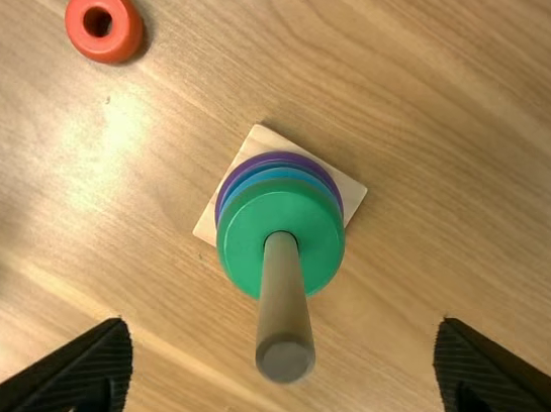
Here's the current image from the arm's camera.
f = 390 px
Please report the distance between the lens and the spot at x=285, y=202. No need to be exact.
Approximately 17 centimeters.

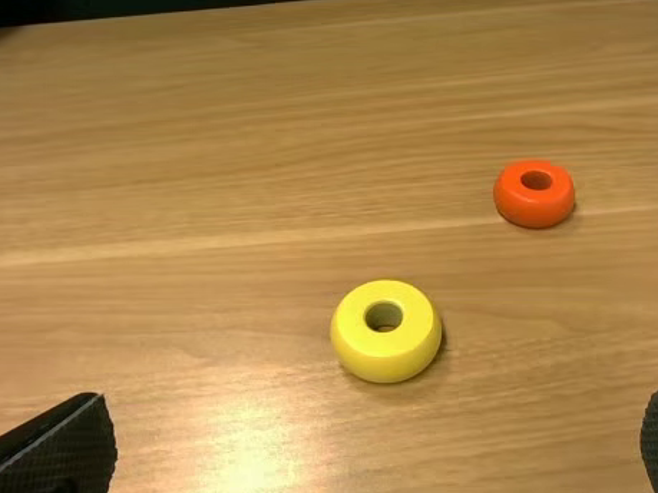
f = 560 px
Please report the distance between the lens and the spot at x=394, y=219. No need to be exact.
Approximately 31 centimeters.

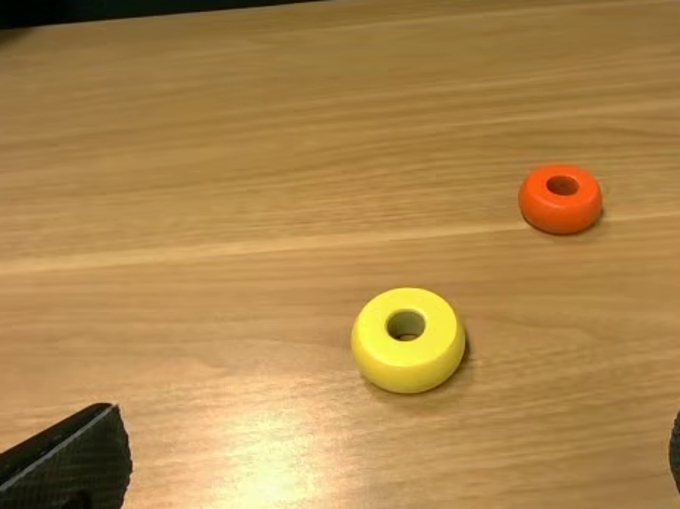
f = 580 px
Please report the distance between the lens and the spot at x=44, y=458. No need to be exact.
Approximately 7 centimeters.

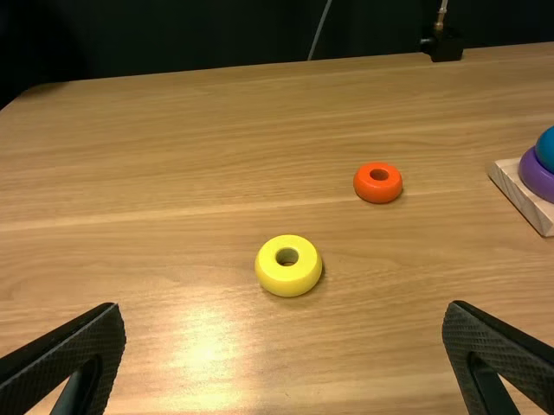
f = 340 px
Please report the distance between the lens and the spot at x=128, y=329. No need to be exact.
Approximately 23 centimeters.

